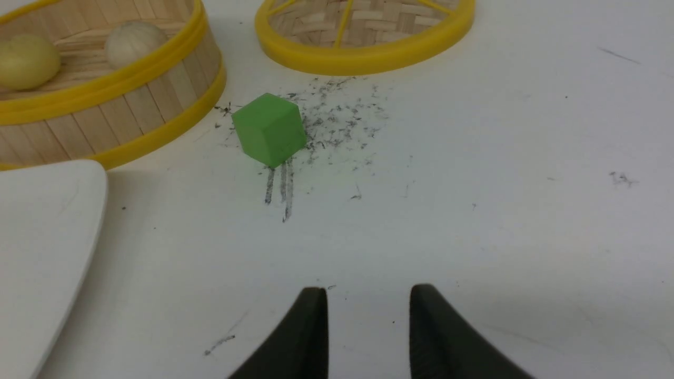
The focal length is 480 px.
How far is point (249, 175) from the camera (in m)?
0.330
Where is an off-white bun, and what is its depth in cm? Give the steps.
Location: (135, 42)
Opposite edges: (105, 55), (158, 27)
Span in pixels = sqrt((158 - 105)**2 + (55 - 27)**2) = 60 px
Real span ~ 4.6 cm
Depth = focal length * real span / span in pixels = 480 * 4.6 / 60 = 36.8 cm
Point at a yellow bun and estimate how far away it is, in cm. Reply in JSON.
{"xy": [27, 61], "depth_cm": 38.6}
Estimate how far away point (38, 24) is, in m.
0.456
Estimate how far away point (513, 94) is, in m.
0.359
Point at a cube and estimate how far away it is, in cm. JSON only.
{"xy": [269, 129], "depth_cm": 31.4}
